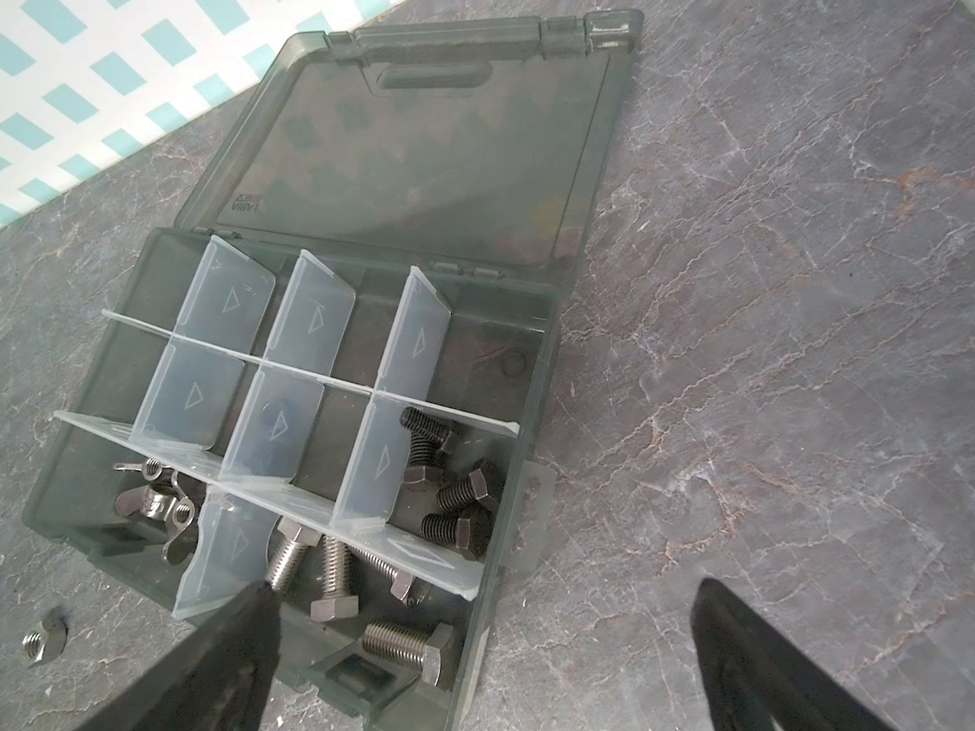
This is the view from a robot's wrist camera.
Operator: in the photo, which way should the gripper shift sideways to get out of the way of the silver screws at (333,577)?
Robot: right
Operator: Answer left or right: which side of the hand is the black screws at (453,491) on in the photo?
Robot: left
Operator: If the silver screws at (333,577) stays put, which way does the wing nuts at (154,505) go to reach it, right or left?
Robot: right
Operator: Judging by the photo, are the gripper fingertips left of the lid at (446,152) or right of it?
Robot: right
